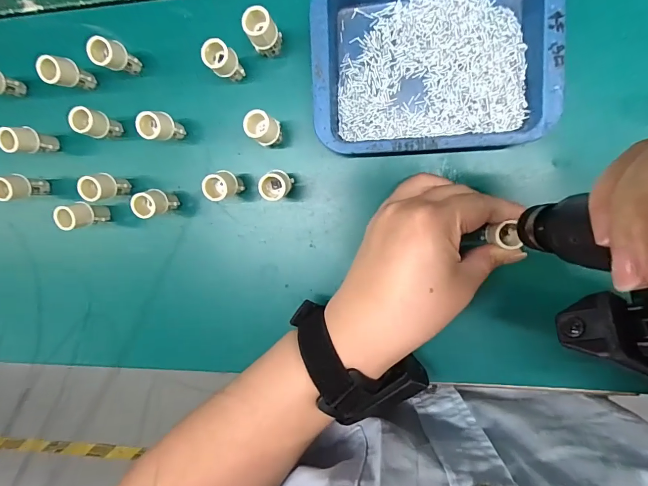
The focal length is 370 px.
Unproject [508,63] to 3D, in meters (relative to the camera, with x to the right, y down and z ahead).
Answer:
(0.123, -0.121, 0.252)

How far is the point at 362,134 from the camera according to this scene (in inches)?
10.56

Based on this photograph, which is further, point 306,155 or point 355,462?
point 306,155

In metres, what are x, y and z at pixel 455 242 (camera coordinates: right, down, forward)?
(0.074, -0.001, 0.212)

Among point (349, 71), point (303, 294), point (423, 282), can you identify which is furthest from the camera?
point (303, 294)

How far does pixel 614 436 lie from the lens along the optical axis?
240 millimetres

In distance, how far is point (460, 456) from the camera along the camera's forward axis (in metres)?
0.21

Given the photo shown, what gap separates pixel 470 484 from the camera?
0.19 meters

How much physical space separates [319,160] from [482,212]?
125mm

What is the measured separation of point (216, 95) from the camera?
287 millimetres

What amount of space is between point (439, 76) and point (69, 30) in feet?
0.97

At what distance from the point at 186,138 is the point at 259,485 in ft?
0.84

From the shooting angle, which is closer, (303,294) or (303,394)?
(303,394)

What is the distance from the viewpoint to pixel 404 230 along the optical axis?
0.21 metres

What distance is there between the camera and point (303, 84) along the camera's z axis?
11.02 inches

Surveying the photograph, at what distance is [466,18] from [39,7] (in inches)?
13.14

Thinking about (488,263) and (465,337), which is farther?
(465,337)

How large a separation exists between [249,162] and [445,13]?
174 mm

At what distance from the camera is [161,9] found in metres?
0.28

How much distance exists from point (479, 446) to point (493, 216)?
137 mm

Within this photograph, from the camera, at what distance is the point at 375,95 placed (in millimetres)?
269

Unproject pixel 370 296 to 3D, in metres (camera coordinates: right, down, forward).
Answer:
(0.028, 0.033, 0.226)

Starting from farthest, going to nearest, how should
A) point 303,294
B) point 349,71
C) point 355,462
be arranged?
1. point 303,294
2. point 349,71
3. point 355,462
